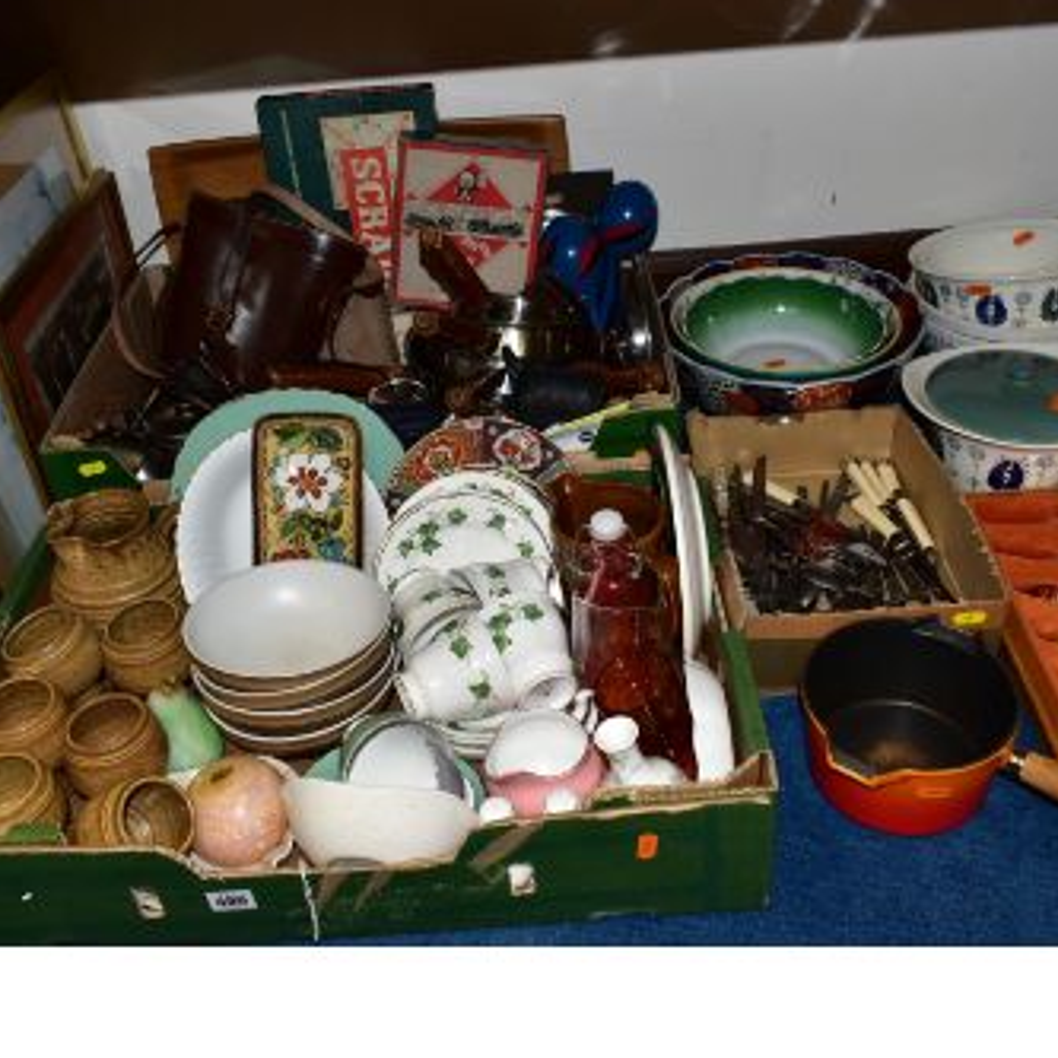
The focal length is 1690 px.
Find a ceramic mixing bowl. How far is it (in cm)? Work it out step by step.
Location: (799, 392)
Edge pixels: (678, 373), (922, 322)
Span in pixels = sqrt((922 - 678)**2 + (373 - 322)**2) = 249 px
True span ~ 19.8 cm
Distance from the camera = focal length * true span / span in pixels = 1690 * 19.8 / 249 = 134.4 cm
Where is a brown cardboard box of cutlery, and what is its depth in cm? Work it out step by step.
Location: (814, 468)
Edge pixels: (691, 443), (1005, 608)
Span in pixels = sqrt((1005 - 691)**2 + (608 - 443)**2) = 355 px
True span ~ 27.1 cm
Distance from the camera = focal length * true span / span in pixels = 1690 * 27.1 / 355 = 129.0 cm
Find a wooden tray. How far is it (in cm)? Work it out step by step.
Location: (249, 157)
Edge pixels: (150, 179), (567, 128)
Span in pixels = sqrt((567 - 150)**2 + (179 - 128)**2) = 420 px
True span ~ 35.7 cm
Distance from the camera = focal length * true span / span in pixels = 1690 * 35.7 / 420 = 143.7 cm
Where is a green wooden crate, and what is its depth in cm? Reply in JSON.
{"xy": [335, 900], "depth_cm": 100.7}
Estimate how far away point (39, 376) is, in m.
1.274
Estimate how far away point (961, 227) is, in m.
1.491
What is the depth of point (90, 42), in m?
1.406
